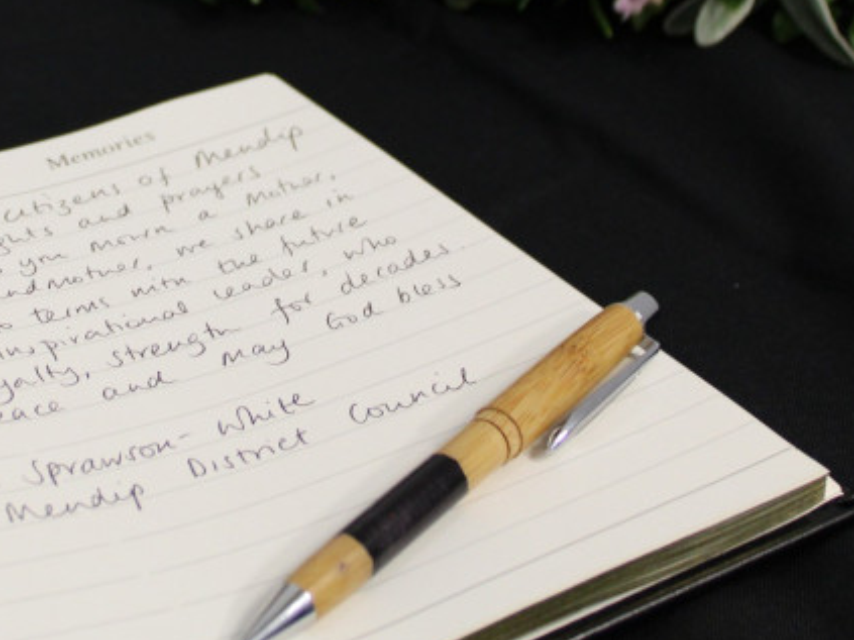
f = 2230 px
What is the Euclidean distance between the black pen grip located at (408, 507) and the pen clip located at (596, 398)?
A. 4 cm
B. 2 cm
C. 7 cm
C
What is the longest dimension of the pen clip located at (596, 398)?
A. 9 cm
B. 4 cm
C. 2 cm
B
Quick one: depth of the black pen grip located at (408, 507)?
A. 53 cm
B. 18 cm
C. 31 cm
A
